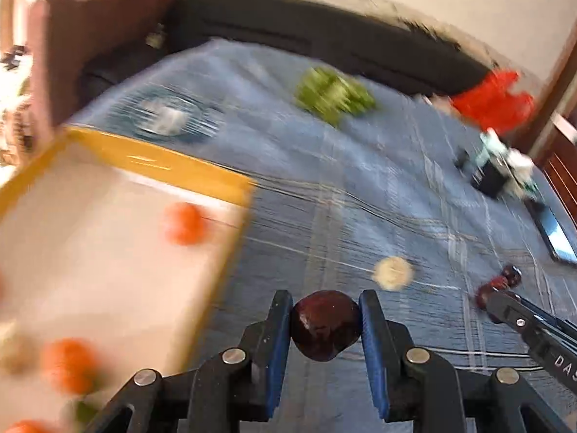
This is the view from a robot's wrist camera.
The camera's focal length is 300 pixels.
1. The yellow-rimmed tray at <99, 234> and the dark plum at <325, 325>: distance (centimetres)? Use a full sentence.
The distance from the yellow-rimmed tray at <99, 234> to the dark plum at <325, 325> is 21.2 centimetres.
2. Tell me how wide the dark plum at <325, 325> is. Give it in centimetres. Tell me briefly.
The width of the dark plum at <325, 325> is 2.9 centimetres.
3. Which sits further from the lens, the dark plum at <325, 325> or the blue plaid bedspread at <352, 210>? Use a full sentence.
Given the blue plaid bedspread at <352, 210> and the dark plum at <325, 325>, the farther one from the lens is the blue plaid bedspread.
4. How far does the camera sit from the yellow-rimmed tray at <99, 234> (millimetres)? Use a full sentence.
The estimated depth of the yellow-rimmed tray at <99, 234> from the camera is 197 millimetres.
